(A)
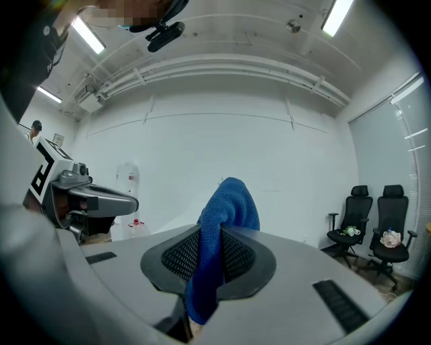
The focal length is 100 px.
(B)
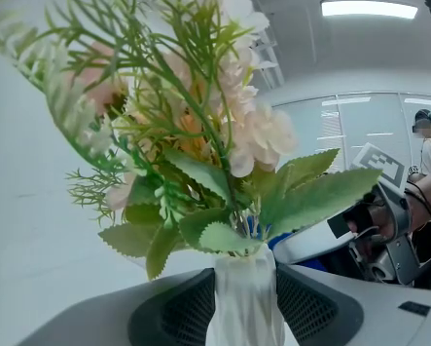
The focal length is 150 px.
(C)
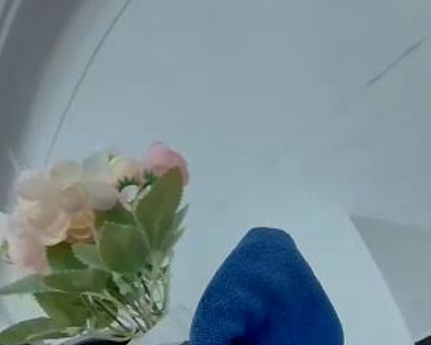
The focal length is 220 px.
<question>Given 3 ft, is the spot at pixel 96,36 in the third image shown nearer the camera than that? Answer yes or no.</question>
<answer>No.</answer>
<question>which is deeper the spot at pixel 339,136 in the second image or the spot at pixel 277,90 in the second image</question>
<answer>spot at pixel 277,90 in the second image</answer>
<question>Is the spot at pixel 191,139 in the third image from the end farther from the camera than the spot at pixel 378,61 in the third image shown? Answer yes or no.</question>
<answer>Yes.</answer>
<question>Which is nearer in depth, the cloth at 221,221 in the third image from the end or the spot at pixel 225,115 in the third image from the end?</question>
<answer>cloth at 221,221 in the third image from the end</answer>
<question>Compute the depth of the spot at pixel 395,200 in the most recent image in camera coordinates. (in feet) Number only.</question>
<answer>2.2</answer>
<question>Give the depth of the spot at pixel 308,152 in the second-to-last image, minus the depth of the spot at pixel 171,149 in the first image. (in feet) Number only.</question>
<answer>1.7</answer>
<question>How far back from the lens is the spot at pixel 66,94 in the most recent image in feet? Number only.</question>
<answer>4.3</answer>
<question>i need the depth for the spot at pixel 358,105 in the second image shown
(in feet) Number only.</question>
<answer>4.9</answer>
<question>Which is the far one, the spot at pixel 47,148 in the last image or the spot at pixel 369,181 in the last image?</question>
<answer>spot at pixel 47,148 in the last image</answer>
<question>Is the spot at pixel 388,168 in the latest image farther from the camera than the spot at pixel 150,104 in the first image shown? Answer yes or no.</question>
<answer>No.</answer>
